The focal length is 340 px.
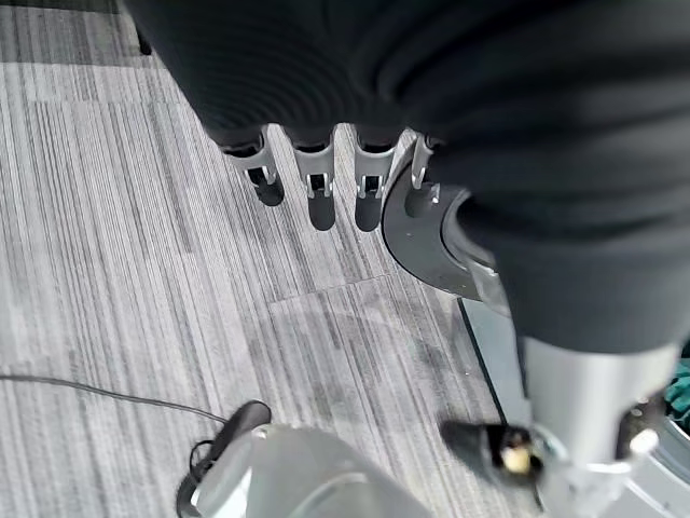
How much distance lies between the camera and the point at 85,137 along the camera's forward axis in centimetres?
58.6

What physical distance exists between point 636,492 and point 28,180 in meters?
1.116

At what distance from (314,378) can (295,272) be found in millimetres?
209

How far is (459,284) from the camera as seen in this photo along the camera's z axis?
0.518 metres

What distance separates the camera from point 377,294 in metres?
0.749

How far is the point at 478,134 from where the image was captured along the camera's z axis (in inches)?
2.37

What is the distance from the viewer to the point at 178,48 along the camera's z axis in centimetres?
6.7

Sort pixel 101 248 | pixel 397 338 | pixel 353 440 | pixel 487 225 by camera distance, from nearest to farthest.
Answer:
pixel 487 225
pixel 101 248
pixel 353 440
pixel 397 338

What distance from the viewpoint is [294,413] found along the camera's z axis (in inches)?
23.82

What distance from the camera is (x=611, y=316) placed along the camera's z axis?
2.73 inches

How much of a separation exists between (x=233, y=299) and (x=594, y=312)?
2.003ft

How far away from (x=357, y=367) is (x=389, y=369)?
2.93 inches

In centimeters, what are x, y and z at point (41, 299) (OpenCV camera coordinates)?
(-46.2, 3.3, 50.1)

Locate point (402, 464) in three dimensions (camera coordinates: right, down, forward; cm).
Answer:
(9.3, 36.2, 65.7)

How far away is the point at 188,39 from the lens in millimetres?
64

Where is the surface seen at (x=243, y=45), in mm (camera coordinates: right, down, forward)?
(-21, -43, 64)

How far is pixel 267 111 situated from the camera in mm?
81

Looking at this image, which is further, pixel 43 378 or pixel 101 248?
pixel 101 248

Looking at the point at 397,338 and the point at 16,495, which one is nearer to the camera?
the point at 16,495

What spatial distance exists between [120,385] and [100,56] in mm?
601

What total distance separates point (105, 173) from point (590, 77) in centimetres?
72.4

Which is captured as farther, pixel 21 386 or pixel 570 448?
pixel 21 386

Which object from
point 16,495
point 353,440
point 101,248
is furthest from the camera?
point 353,440
